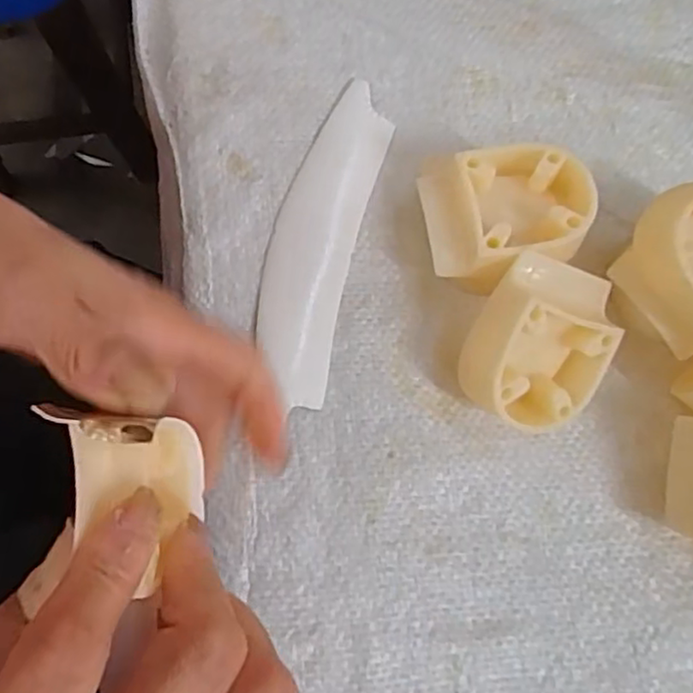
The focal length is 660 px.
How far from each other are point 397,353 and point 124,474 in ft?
0.421

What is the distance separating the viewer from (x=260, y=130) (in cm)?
27.9

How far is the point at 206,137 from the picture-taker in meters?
0.275

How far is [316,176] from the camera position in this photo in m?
0.278

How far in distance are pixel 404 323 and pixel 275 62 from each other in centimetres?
13.0

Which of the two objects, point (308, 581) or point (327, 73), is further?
point (327, 73)

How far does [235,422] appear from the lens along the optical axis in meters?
0.260

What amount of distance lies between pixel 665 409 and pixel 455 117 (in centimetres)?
15.2

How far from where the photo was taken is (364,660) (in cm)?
25.2

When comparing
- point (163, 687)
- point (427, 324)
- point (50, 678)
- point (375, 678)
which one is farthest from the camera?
point (427, 324)

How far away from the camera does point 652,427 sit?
0.287m

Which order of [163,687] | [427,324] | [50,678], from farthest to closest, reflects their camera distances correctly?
[427,324]
[163,687]
[50,678]

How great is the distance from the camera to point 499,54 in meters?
0.296

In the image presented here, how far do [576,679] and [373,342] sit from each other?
0.468 ft

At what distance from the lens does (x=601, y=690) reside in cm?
26.5

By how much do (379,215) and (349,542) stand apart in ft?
0.435

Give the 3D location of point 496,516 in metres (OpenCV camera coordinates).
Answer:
(0.057, 0.064, 0.270)

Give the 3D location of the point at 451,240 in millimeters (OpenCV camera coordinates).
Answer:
(40, -42, 254)

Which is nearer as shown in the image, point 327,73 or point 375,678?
point 375,678

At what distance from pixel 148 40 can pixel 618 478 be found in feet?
0.927

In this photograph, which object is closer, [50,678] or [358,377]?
[50,678]

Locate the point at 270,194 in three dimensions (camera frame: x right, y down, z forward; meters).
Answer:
(-0.033, -0.066, 0.275)

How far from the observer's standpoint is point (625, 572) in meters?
0.273
